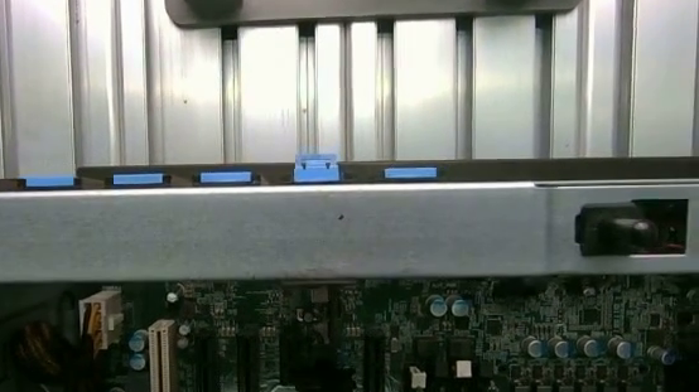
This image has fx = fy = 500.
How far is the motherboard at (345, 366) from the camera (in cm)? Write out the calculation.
Real size ≈ 27.1 cm
Edges: (108, 352), (662, 386)
Apparent size = √((662 - 108)² + (386 - 352)²) = 555 px
Depth = focal length × real size / apparent size = 500 × 27.1 / 555 = 24.4 cm
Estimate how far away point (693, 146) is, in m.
0.247
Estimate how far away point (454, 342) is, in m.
0.236
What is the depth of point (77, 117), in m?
0.262
